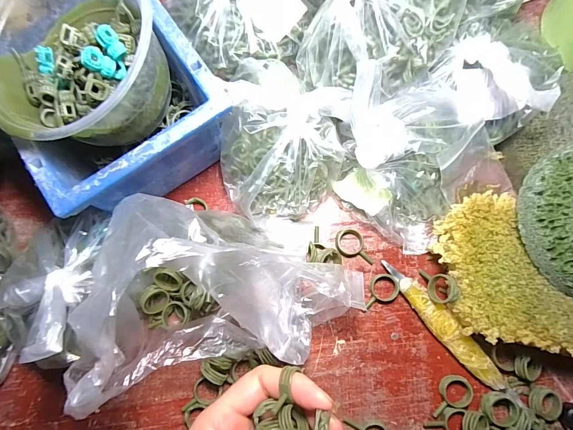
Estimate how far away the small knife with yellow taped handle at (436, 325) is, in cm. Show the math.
Edge pixels: (384, 261), (495, 390)
True span ≈ 12.5 cm
Span in the image = sqrt((495 - 384)^2 + (390 - 261)^2) = 170 px
Focal length ≈ 320 px
Distance from the camera = focal length * true span / span in the image = 320 * 12.5 / 170 = 23.5 cm
